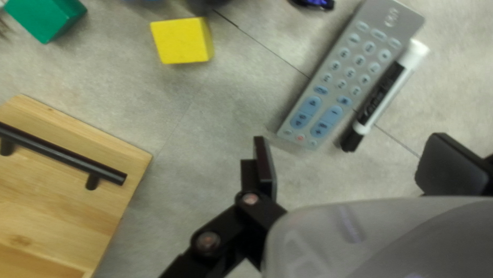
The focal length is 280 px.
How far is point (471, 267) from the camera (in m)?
0.06
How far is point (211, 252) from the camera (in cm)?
9.1
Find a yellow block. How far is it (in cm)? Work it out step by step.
Location: (182, 35)
Opposite edges: (155, 43), (211, 38)
Apparent span = √((211 − 155)² + (43 − 38)²) = 56 px
Physical span ≈ 4.5 cm
Distance = focal length × physical span / apparent span = 280 × 4.5 / 56 = 22.5 cm
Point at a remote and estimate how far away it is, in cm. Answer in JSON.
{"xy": [372, 42], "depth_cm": 21.2}
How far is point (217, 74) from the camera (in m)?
0.27
